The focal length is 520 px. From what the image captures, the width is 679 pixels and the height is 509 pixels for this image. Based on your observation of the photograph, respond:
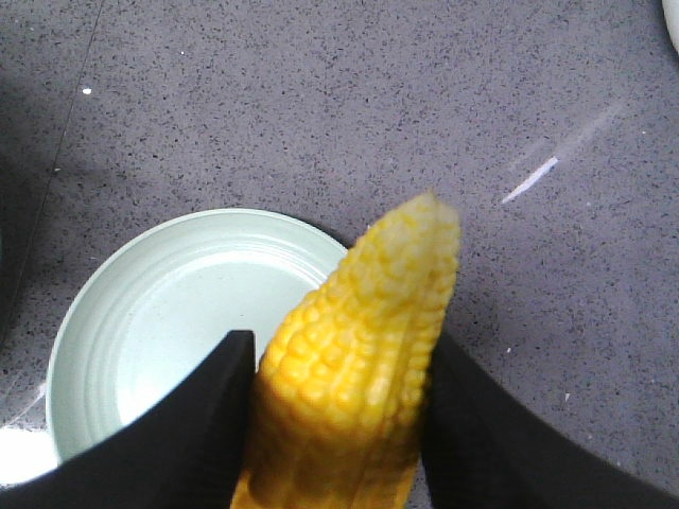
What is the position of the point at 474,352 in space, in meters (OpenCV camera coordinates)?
(0.090, 0.076, 0.349)

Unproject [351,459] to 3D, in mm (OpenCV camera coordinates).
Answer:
(2, 40, 96)

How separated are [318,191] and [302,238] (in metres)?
0.049

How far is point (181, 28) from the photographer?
38.2 cm

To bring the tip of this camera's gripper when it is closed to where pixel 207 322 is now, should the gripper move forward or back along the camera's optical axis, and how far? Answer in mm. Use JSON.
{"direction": "forward", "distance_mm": 204}

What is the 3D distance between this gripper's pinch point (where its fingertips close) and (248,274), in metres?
0.218

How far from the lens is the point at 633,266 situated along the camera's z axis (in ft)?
1.235

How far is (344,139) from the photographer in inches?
14.76

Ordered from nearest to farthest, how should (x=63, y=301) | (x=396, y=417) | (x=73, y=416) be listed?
(x=396, y=417), (x=73, y=416), (x=63, y=301)

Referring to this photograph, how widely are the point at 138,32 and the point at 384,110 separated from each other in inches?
7.23

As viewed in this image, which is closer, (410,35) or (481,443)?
(481,443)

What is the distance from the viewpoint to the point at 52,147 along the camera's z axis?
0.349 m

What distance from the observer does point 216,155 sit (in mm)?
361

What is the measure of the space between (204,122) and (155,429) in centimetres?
31.6

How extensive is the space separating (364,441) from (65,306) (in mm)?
287

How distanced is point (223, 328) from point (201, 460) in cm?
25.8

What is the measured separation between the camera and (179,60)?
0.376 m

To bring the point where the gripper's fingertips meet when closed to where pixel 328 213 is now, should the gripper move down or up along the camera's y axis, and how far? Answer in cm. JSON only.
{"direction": "up", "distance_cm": 4.6}

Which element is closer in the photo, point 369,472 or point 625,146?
point 369,472

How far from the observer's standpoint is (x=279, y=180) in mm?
361

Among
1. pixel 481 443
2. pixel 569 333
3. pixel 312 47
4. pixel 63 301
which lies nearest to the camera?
pixel 481 443

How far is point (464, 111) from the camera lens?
1.286ft

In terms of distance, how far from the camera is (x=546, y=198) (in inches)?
15.03

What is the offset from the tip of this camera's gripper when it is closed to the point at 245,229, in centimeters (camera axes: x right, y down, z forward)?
(-5.8, -3.5, 20.7)

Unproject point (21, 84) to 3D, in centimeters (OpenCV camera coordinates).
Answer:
(-21.3, -10.3, 35.8)

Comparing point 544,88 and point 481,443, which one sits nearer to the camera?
point 481,443

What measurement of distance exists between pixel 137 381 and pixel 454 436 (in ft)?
0.877
